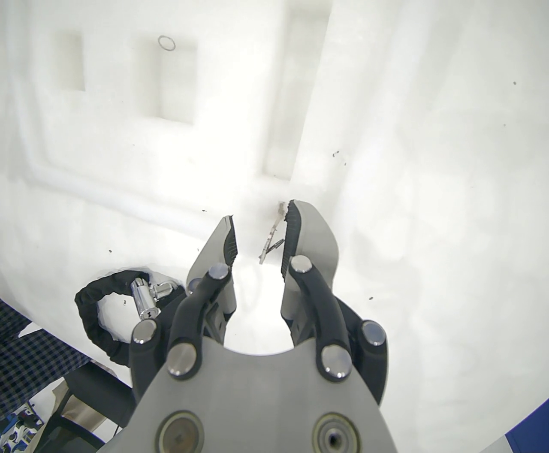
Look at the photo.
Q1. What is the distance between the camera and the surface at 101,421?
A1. 0.992 m.

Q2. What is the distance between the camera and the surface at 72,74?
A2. 0.155 m.

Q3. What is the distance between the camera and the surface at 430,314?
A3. 0.176 m.

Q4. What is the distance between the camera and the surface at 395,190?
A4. 0.152 m.

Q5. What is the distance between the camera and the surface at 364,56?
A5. 0.112 m.

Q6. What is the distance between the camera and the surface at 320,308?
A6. 0.070 m.

